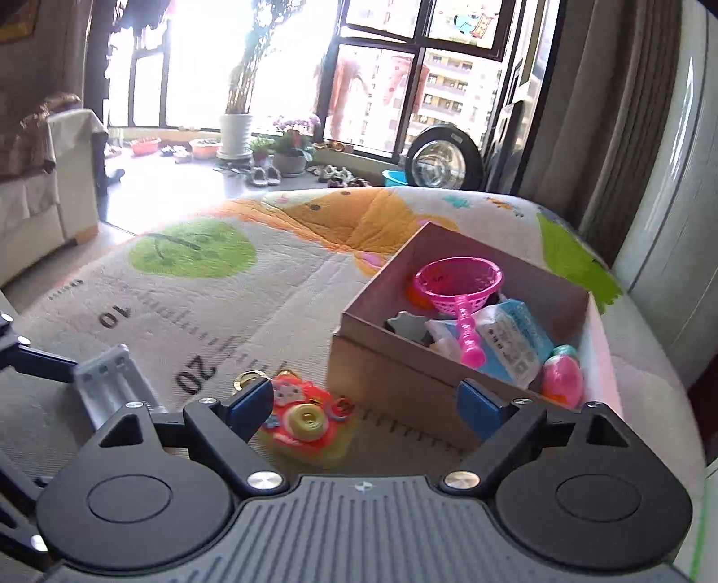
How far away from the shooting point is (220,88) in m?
2.481

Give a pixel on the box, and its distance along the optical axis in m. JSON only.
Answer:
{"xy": [404, 372], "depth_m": 0.190}

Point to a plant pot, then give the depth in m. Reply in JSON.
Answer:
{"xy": [236, 134], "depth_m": 2.333}

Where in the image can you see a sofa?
[40,189]

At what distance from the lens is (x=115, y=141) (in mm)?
2855

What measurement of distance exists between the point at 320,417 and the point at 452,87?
8.489 feet

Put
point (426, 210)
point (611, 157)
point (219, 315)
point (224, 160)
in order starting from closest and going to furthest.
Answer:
point (219, 315) → point (426, 210) → point (611, 157) → point (224, 160)

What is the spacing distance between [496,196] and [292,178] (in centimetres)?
201.6

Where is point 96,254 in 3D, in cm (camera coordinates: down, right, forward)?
(-20.1, -121.0, 114.5)

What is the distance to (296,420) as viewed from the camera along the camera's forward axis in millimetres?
177

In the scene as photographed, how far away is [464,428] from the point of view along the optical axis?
191 mm

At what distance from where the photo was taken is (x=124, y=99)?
2689 millimetres

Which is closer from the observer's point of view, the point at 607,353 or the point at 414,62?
the point at 607,353

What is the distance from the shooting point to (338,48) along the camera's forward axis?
213.4 cm

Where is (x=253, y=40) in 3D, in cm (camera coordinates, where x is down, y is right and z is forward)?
(-208.4, -88.5, 198.5)

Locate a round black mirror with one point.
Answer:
(442,162)

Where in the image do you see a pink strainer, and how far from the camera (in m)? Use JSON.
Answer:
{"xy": [457, 280], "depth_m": 0.310}

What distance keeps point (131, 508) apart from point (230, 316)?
0.244 metres

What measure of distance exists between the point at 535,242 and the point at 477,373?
0.385 metres

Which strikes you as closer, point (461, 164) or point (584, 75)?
point (584, 75)

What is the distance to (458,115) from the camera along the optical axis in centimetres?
215.8

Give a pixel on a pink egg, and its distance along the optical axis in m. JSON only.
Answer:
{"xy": [560, 374], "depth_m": 0.220}

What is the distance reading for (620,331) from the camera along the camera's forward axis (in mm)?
333
